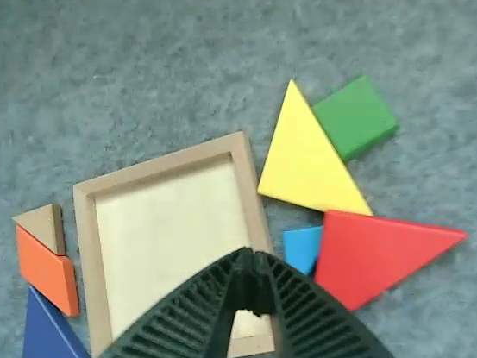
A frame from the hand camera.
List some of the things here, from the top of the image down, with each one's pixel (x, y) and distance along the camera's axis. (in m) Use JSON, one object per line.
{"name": "green square block", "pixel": [354, 117], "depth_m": 0.208}
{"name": "yellow triangle block", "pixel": [302, 167], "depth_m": 0.213}
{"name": "brown wooden triangle block", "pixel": [44, 222], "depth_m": 0.256}
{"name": "wooden square tray", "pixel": [144, 229], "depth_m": 0.243}
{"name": "light blue block", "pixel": [302, 246], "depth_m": 0.205}
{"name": "red triangle block", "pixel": [361, 257], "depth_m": 0.190}
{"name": "orange parallelogram block", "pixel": [53, 275], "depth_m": 0.247}

